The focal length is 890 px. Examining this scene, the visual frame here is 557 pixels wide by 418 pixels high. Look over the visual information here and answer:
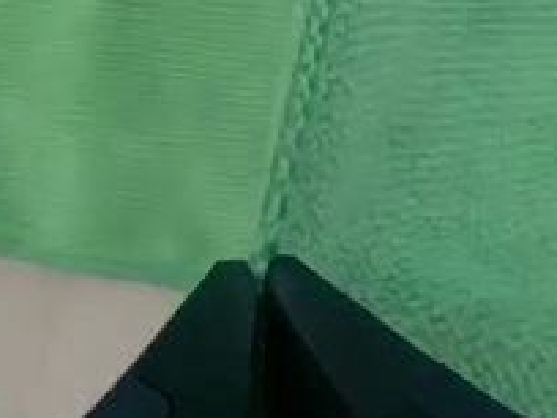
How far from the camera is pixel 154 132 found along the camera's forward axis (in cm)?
20.1

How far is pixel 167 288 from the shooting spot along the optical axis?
0.208 meters

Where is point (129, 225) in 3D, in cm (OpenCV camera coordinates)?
(-3.5, 0.4, 20.6)

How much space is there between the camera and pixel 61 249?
0.210 metres

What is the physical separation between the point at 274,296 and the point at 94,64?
122mm

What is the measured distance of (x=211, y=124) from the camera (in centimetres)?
19.9

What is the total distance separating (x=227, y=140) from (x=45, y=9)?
0.054m

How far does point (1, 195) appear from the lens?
210 mm

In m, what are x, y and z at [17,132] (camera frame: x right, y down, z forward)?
(-0.063, -0.018, 0.207)

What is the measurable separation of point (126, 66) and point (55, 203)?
0.037 m

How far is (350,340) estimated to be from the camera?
0.083 m

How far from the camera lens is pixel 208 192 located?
0.201m

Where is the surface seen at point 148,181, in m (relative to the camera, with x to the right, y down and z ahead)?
(-0.030, -0.006, 0.203)

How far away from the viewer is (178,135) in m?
0.200

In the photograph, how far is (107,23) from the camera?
0.655 ft
